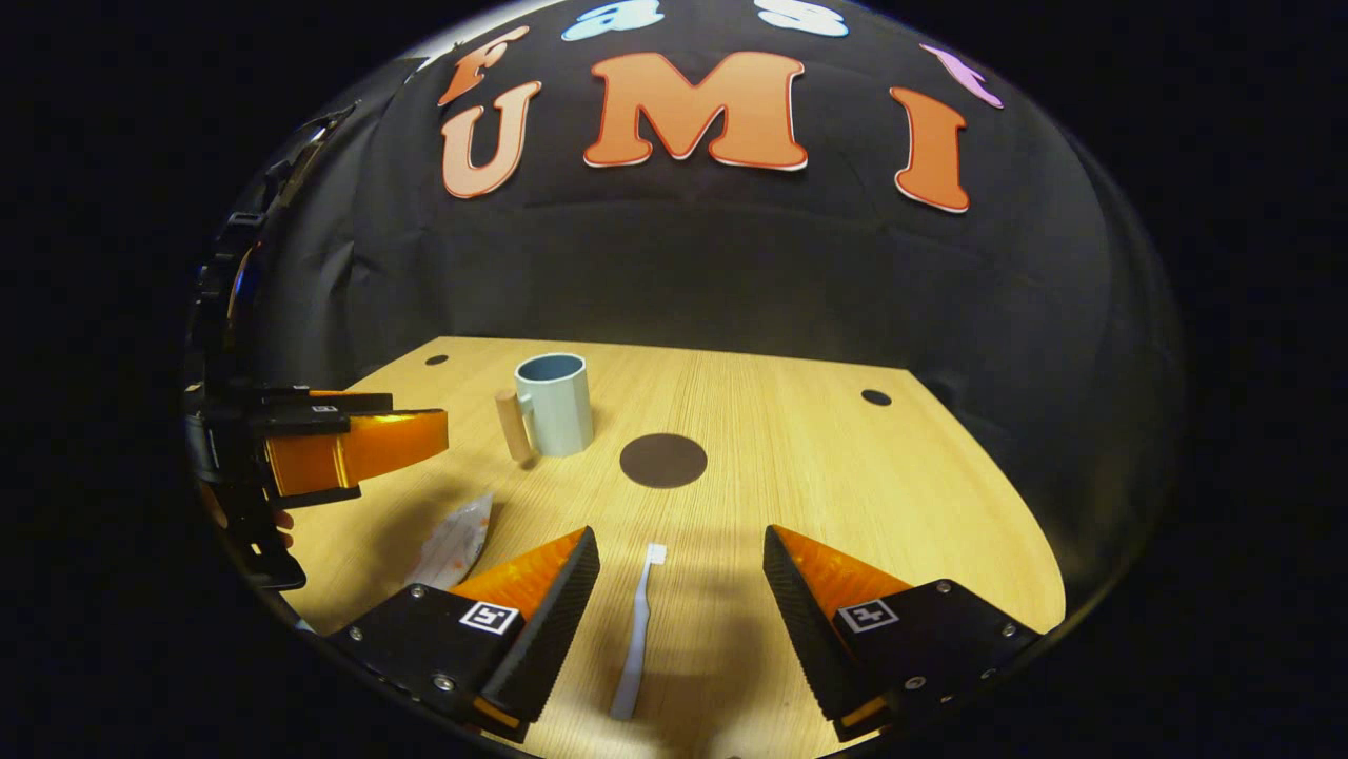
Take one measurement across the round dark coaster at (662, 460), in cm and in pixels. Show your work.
True size ~ 8.8 cm
Edges: (619, 461), (707, 461)
Apparent size = 707 - 619 = 88 px
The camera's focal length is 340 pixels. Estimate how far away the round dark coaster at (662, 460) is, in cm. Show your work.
Distance from the camera = focal length * true size / apparent size = 340 * 8.8 / 88 = 34.0 cm
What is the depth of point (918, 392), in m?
0.482
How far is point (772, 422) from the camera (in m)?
0.407
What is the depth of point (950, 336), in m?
0.477
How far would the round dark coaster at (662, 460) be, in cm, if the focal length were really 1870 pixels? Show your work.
Distance from the camera = focal length * true size / apparent size = 1870 * 8.8 / 88 = 187.0 cm
